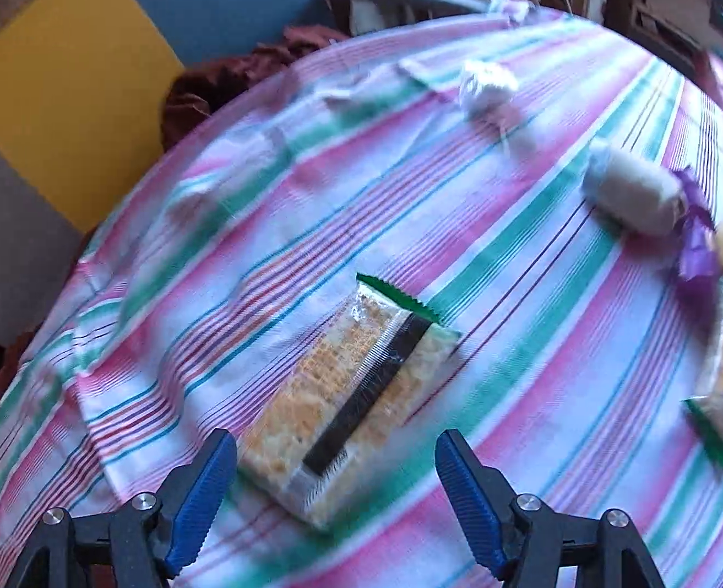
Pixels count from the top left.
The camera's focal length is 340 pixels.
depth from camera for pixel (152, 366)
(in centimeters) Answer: Roughly 17.1 cm.
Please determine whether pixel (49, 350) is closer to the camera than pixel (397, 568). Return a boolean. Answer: False
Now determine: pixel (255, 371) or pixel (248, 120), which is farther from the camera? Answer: Pixel (248, 120).
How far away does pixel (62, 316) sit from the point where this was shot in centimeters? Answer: Roughly 22.8 cm.
